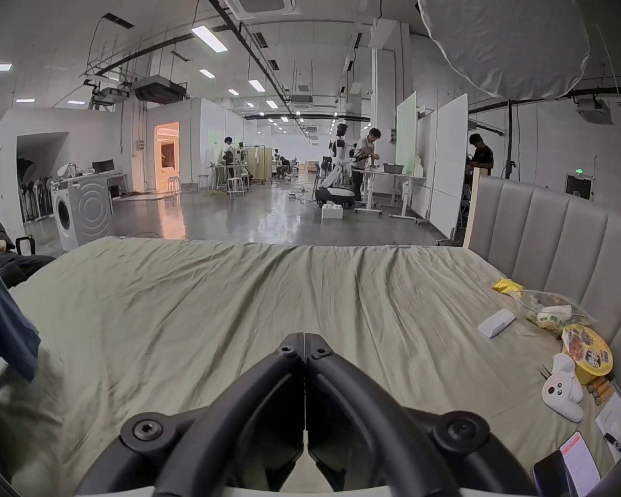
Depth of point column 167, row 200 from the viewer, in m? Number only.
4.923
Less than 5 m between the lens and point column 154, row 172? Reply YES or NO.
NO
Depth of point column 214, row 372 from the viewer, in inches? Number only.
13.2
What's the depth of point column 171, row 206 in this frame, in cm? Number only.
430.2
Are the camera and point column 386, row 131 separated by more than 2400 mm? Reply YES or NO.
YES
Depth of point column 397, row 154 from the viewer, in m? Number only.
3.964
